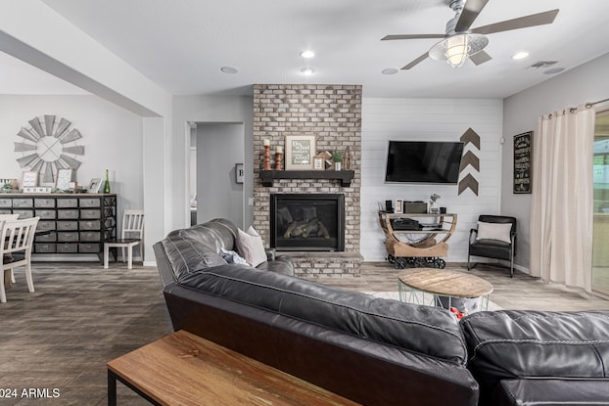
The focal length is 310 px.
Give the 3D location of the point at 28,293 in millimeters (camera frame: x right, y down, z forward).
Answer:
(-3193, 1055, 3543)

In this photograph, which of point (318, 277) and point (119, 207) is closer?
point (318, 277)

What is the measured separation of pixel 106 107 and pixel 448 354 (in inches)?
244

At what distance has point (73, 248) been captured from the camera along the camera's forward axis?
4790 mm

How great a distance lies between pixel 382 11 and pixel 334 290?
2534 millimetres

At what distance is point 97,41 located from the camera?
319cm

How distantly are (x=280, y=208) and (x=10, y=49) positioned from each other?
3.25 meters

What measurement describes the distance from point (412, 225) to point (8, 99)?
278 inches

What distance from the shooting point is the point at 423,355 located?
0.81m

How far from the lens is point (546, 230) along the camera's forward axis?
407cm

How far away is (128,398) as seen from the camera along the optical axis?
1.79 metres

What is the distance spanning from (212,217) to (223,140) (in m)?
1.54

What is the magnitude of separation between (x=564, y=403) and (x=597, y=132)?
434cm

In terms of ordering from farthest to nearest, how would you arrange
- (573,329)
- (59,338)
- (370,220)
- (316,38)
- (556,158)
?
(370,220) > (556,158) > (316,38) > (59,338) > (573,329)

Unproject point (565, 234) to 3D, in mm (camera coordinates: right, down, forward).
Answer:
(3222, 387, 3795)

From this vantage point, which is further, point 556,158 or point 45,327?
point 556,158

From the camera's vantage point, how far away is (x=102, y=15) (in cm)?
270

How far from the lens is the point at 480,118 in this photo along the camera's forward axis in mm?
5157

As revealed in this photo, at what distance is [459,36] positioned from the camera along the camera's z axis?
7.82 feet

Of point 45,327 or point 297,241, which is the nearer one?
point 45,327

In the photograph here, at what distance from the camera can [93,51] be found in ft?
10.4

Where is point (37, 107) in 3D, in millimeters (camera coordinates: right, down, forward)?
(-4531, -1630, 5193)

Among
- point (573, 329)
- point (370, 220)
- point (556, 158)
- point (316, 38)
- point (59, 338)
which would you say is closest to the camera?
point (573, 329)
